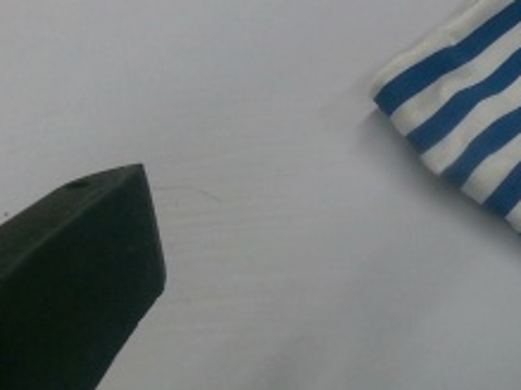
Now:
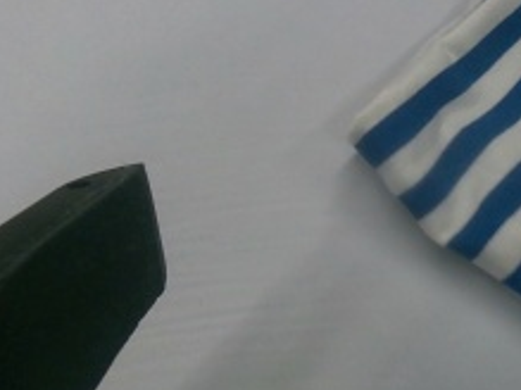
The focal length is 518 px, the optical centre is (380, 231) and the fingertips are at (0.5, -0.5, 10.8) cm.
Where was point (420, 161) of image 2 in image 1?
[424, 110]
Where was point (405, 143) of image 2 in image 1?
[413, 95]
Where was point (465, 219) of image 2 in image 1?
[456, 156]
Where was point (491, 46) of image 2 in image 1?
[482, 35]
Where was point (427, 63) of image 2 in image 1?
[431, 42]
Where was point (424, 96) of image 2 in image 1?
[429, 64]
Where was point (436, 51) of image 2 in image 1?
[439, 35]
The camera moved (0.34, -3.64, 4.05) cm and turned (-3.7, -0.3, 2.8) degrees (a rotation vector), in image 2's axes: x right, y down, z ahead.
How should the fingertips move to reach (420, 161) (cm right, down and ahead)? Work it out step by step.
Same point in image 1: (424, 110)
Lens distortion: small
Without the rotation = (424, 110) rotated by (3.7, 0.3, -2.8) degrees = (421, 72)
Shift in y = 72 - 161 = -89 px
Pixels from centre = 72 - 231 = -159 px
Depth = (focal length * move down - pixels from centre * move ahead) / shift = (518 * (-3.64) - (-159) * 4.05) / (-89) = (-1885.52 - (-643.95)) / (-89) = -1241.57 / (-89) = 14.0 cm
Right of the camera = (x - centre x) * depth / focal length = (420 - 380) * 14.0 / 518 = 1.1 cm
Down from the camera = (y - centre y) * depth / focal length = (161 - 231) * 14.0 / 518 = -1.9 cm
Offset = (right, down, depth) - fingertips = (1.1, -1.9, 14.0) - (0.5, -0.5, 10.8) = (0.6, -1.4, 3.2) cm
Between the fingers? no
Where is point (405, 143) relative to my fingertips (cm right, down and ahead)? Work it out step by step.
Same point in image 1: (413, 95)
Lens distortion: small
Without the rotation = (413, 95) rotated by (3.7, 0.3, -2.8) degrees = (409, 57)
Shift in y = 57 - 143 = -86 px
Pixels from centre = 57 - 231 = -174 px
Depth = (focal length * move down - pixels from centre * move ahead) / shift = (518 * (-3.64) - (-174) * 4.05) / (-86) = (-1885.52 - (-704.7)) / (-86) = -1180.82 / (-86) = 13.7 cm
Right of the camera = (x - centre x) * depth / focal length = (405 - 380) * 13.7 / 518 = 0.7 cm
Down from the camera = (y - centre y) * depth / focal length = (143 - 231) * 13.7 / 518 = -2.3 cm
Offset = (right, down, depth) - fingertips = (0.7, -2.3, 13.7) - (0.5, -0.5, 10.8) = (0.2, -1.8, 2.9) cm
Between the fingers? no
